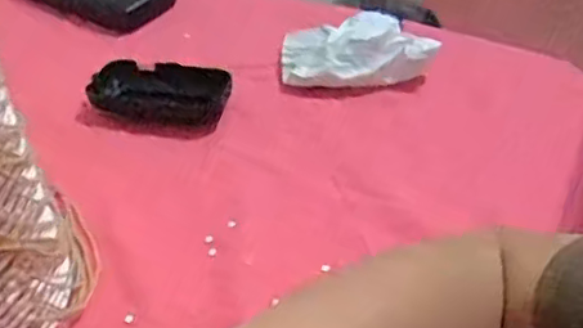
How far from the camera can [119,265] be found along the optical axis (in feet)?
1.560

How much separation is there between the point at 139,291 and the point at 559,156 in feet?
1.204

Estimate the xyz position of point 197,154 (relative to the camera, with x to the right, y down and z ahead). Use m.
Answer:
(-0.069, -0.007, 0.560)

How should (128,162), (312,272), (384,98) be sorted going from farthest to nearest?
(384,98) > (128,162) > (312,272)

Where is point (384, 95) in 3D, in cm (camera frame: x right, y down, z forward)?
(7.5, -5.5, 61.3)

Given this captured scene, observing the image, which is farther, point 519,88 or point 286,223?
point 519,88

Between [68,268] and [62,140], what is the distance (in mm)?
139

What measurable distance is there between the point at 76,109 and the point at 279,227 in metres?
0.213

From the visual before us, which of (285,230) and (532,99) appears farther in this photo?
(532,99)

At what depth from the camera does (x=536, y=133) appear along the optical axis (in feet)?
2.060

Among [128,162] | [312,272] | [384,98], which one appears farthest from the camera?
[384,98]

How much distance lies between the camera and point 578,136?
2.048ft

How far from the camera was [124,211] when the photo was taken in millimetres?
513

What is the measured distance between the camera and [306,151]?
0.566 meters

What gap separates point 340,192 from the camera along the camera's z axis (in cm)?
52.1

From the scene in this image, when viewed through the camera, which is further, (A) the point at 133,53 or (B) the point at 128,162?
(A) the point at 133,53

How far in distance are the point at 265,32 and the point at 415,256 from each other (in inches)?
13.69

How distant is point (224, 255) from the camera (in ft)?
1.594

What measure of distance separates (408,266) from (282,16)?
37.7 centimetres

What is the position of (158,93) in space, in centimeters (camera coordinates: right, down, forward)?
(-10.5, -5.6, 60.0)

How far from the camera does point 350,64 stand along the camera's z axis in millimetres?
608

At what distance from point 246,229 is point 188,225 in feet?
0.127

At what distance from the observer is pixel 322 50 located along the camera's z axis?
0.620 meters
